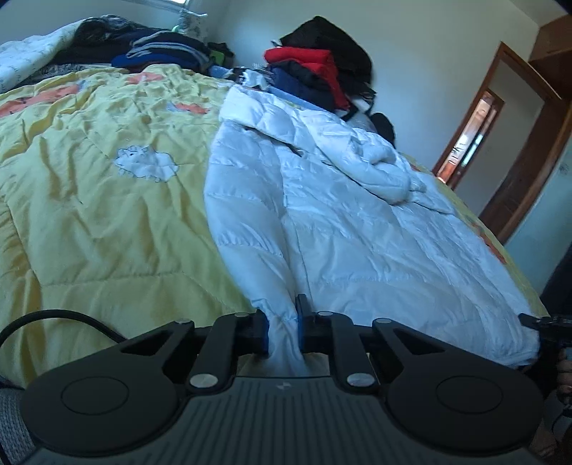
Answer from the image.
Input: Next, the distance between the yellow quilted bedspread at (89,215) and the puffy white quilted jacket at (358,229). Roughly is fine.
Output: approximately 24 cm
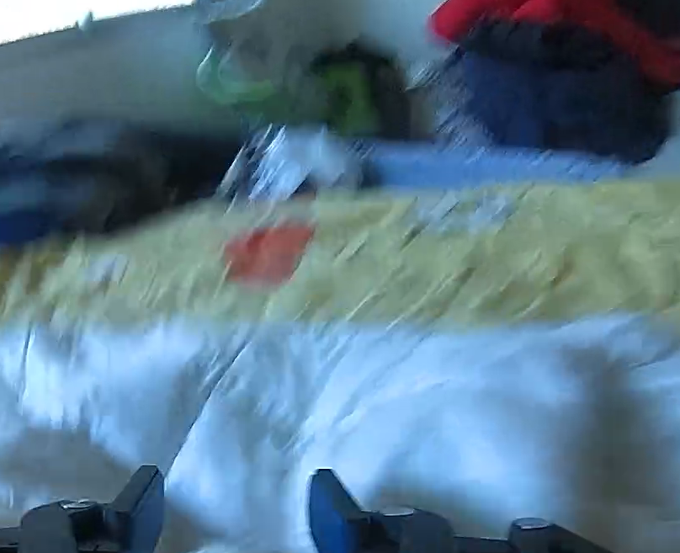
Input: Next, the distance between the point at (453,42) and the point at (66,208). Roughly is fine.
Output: approximately 133 cm
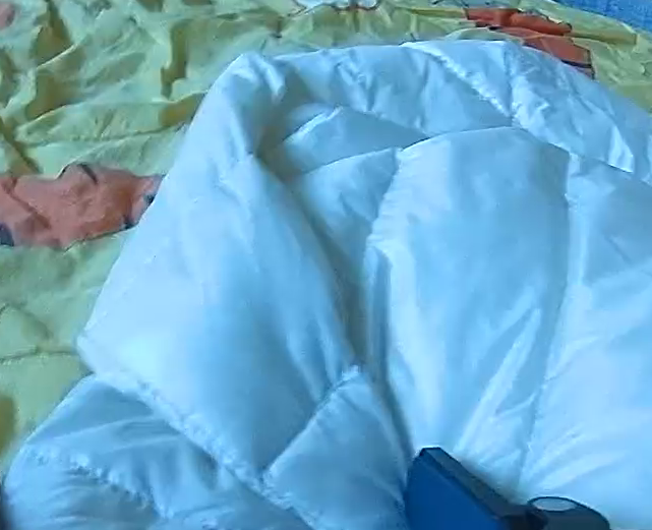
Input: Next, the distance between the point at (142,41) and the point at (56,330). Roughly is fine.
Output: approximately 22 cm
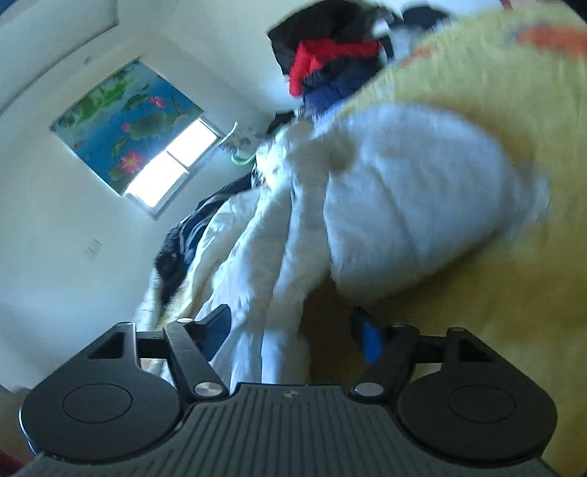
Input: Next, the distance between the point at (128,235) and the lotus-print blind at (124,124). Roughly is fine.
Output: approximately 109 cm
